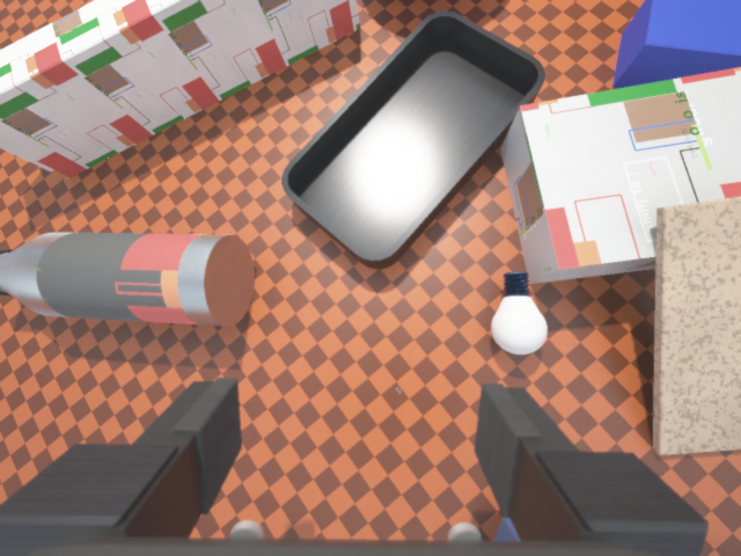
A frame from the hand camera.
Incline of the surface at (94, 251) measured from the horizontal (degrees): 20 degrees
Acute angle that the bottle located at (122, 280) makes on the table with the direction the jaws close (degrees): 2 degrees
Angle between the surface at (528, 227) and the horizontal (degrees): 90 degrees
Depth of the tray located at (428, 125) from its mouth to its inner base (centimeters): 1.9 centimeters
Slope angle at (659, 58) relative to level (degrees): 90 degrees
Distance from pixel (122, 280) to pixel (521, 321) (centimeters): 21.0 centimeters
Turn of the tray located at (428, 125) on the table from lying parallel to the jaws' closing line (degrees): 49 degrees
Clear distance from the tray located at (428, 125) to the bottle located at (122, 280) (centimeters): 3.9 centimeters
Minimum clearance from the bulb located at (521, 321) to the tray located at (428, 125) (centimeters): 5.4 centimeters
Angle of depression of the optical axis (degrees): 76 degrees
